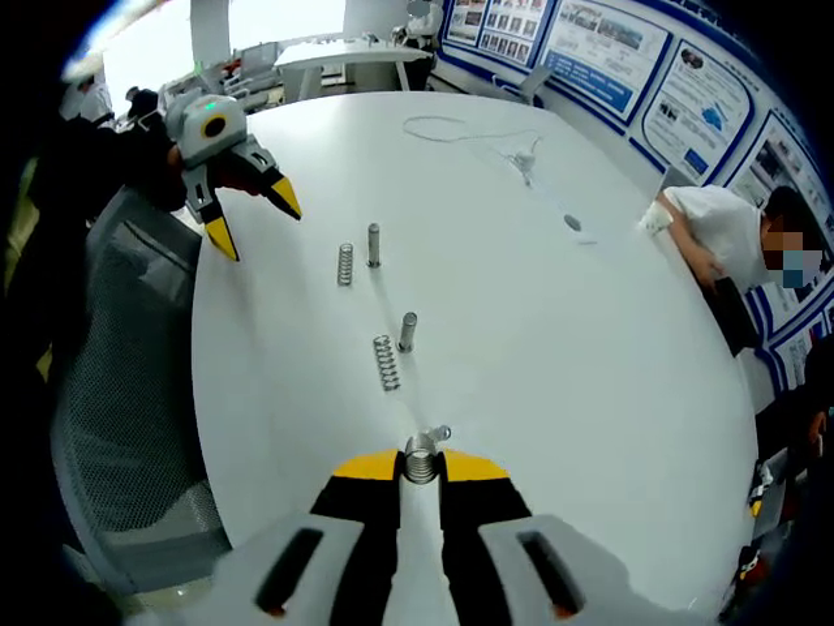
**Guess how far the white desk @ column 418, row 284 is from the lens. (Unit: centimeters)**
~30.5 cm

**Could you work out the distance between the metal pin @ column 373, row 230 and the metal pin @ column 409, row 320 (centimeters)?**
~10.5 cm

